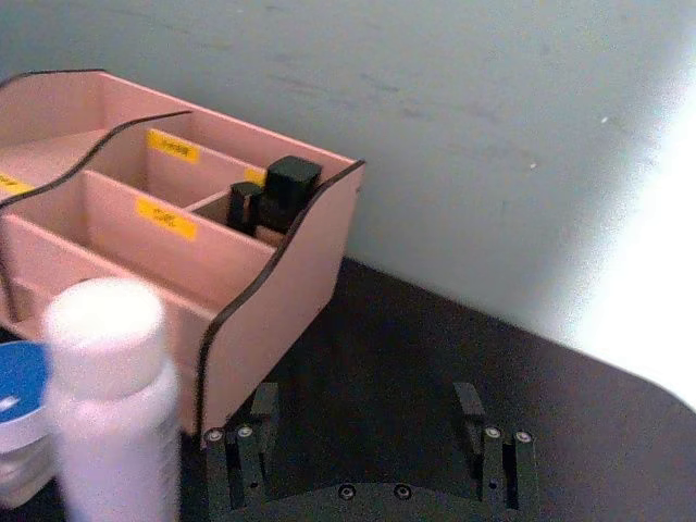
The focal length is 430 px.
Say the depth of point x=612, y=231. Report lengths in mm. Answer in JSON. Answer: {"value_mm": 378}
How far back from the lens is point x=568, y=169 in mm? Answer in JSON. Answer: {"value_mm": 371}
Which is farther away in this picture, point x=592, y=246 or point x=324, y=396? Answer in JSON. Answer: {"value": "point x=592, y=246"}
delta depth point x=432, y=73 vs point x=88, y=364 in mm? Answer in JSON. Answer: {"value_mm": 251}
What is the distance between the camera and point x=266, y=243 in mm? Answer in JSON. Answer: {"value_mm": 286}
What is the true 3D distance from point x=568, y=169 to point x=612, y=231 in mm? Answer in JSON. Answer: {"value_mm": 69}
